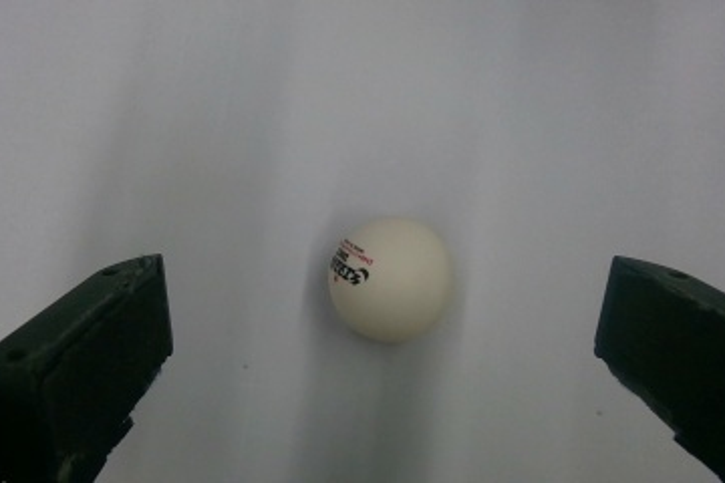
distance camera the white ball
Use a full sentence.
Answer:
The photo places the white ball at a depth of 125 millimeters.
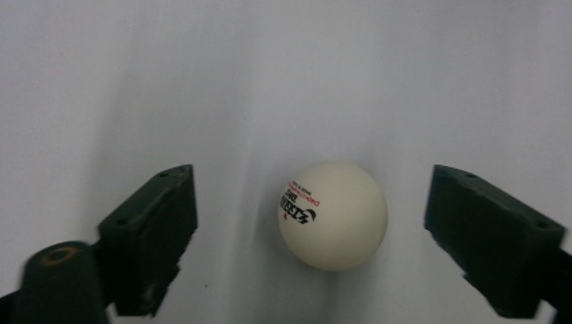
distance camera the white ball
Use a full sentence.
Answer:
The photo places the white ball at a depth of 95 millimeters.
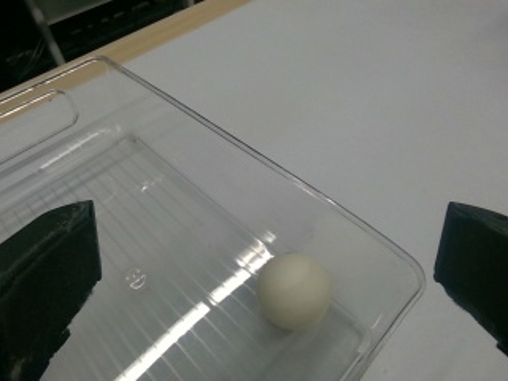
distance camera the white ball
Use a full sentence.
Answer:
The photo places the white ball at a depth of 174 millimeters.
